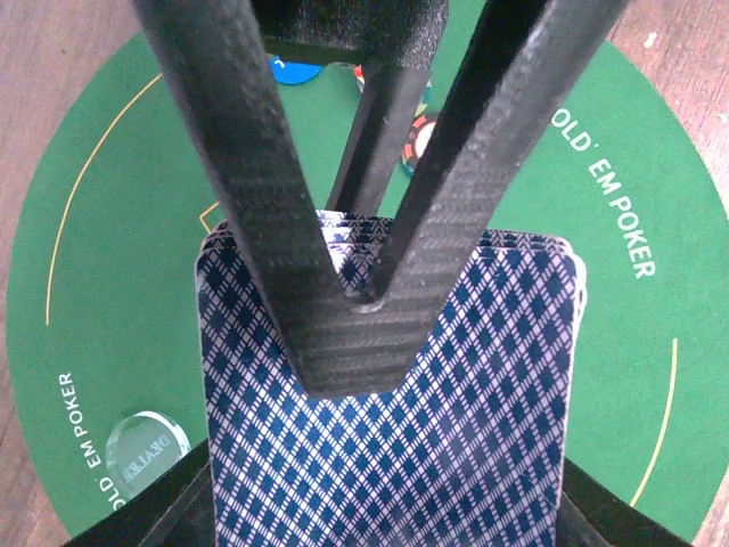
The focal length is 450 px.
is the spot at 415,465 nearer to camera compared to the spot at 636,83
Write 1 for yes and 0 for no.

1

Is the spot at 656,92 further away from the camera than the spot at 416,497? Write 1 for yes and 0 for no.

1

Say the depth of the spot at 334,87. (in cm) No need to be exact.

about 29 cm

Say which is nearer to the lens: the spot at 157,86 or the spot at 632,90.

the spot at 632,90

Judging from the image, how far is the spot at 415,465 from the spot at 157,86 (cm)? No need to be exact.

about 33 cm

